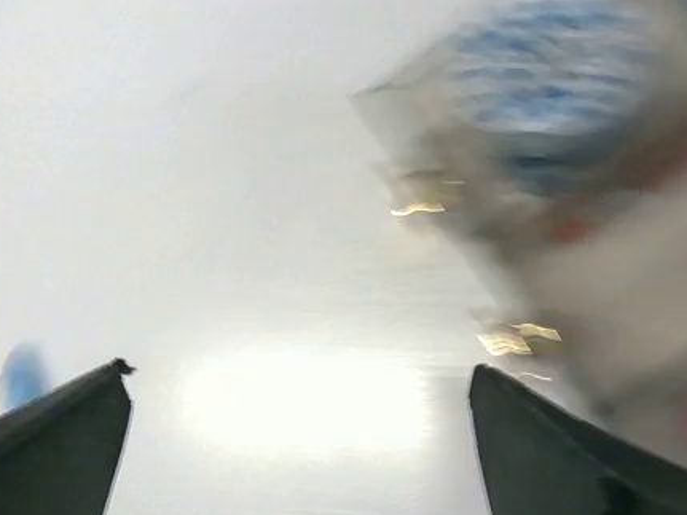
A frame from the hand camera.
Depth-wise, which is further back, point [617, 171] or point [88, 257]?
Point [88, 257] is the more distant one.
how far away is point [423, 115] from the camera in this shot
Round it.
Roughly 33 cm.
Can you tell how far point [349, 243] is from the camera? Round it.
Looks like 33 cm.
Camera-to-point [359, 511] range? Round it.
Depth: 30 cm.
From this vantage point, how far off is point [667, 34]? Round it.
About 30 cm.
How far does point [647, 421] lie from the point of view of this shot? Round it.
27 cm, roughly.
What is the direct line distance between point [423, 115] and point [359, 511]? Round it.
That's roughly 20 cm.
